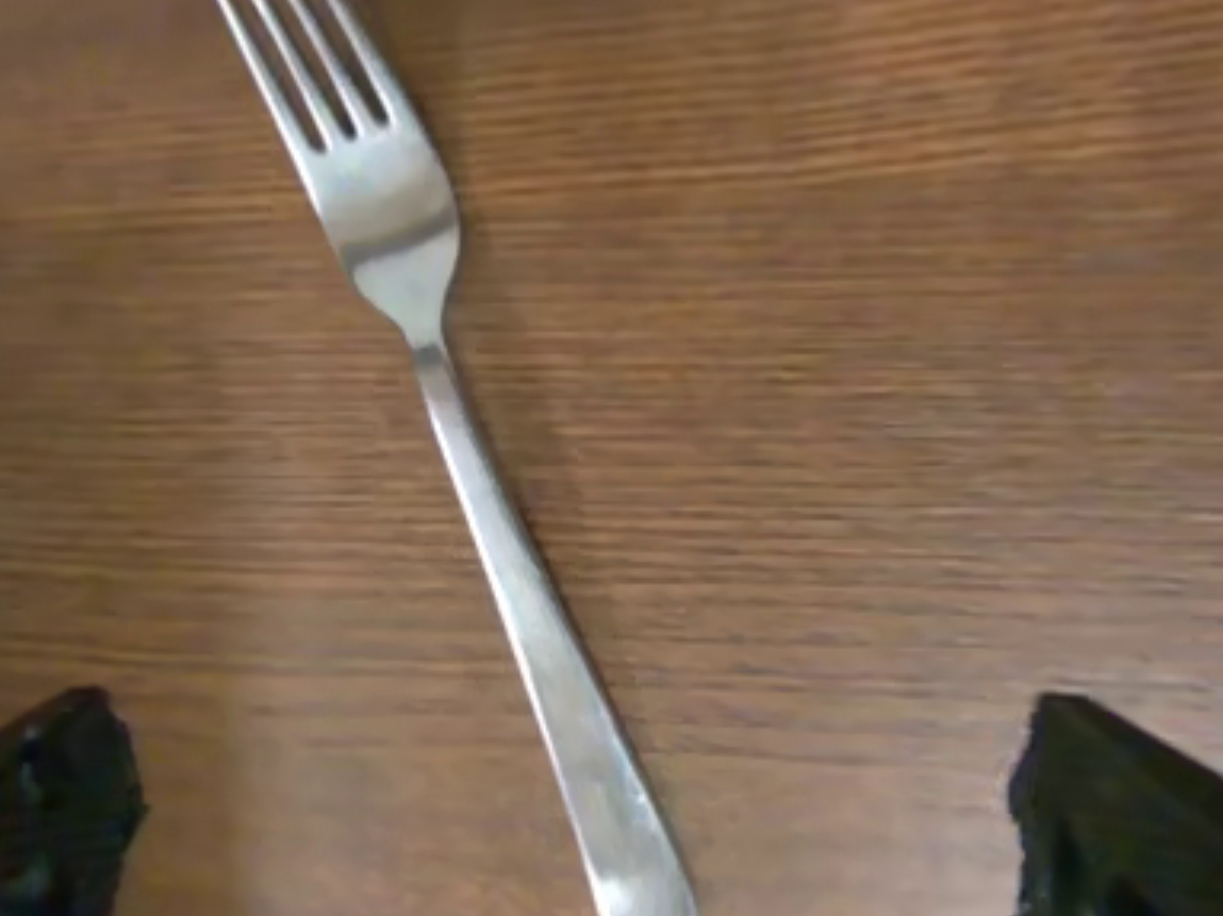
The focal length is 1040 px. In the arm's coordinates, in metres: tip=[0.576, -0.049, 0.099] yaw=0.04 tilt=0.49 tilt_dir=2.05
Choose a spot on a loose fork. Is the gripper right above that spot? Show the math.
Loose fork: at (455, 419)
Spot straight below the gripper: (689, 561)
Offset right in the picture ≈ -0.044 m
Offset up in the picture ≈ 0.026 m
Picture right, in the arm's axes = (cos(yaw), sin(yaw)) = (cos(0.04), sin(0.04)) = (0.999, 0.040)
Picture up, in the arm's axes = (-sin(yaw), cos(yaw)) = (-0.040, 0.999)
Move = offset right × picture right + offset up × picture up = -0.044 × (0.999, 0.040) + 0.026 × (-0.040, 0.999) = (-0.045, 0.024) m
New position = tip + move = (0.576, -0.049) + (-0.045, 0.024) = (0.531, -0.025) m
Distance to move = √((-0.045)² + 0.024²) = 0.051 m
Lined up (within 0.02 m)? 0.051 ≥ 0.02, so no
